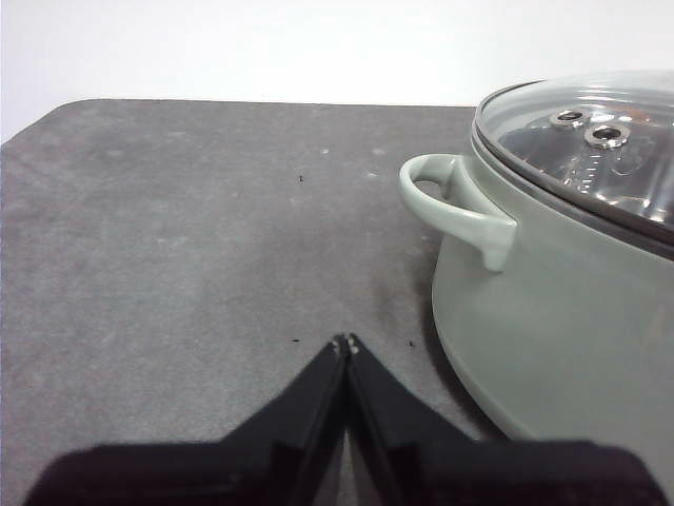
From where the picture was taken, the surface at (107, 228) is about 407 mm away.
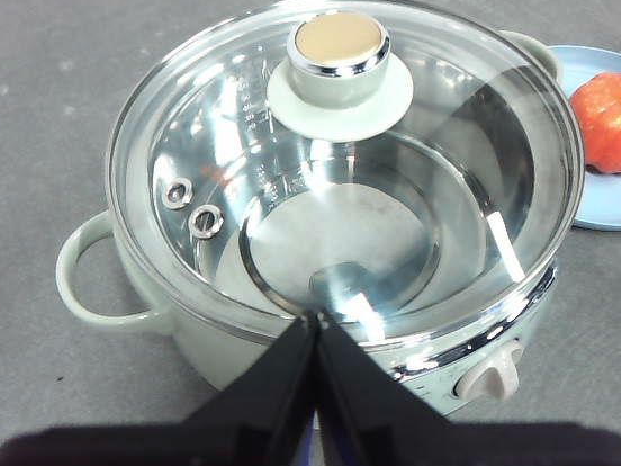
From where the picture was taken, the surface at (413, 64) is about 314 mm away.
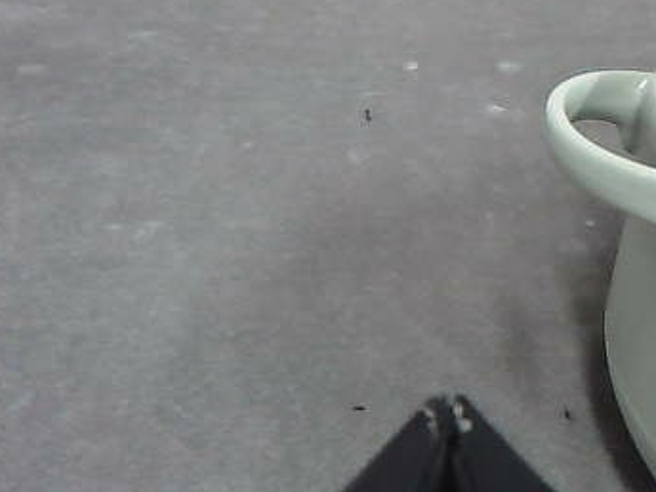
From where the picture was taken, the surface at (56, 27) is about 644 mm away.
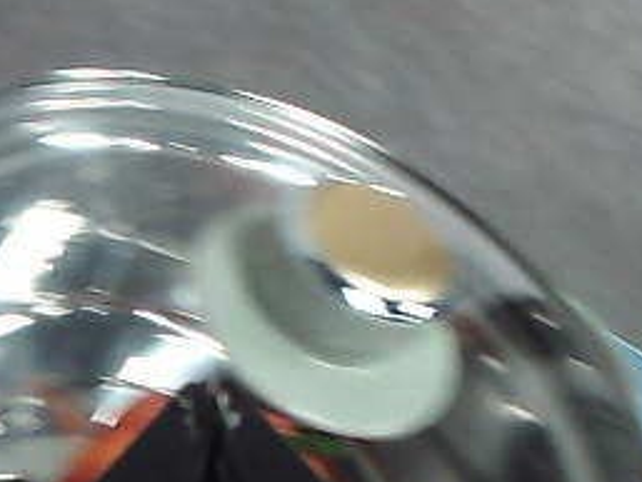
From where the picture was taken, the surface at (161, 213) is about 359 mm away.
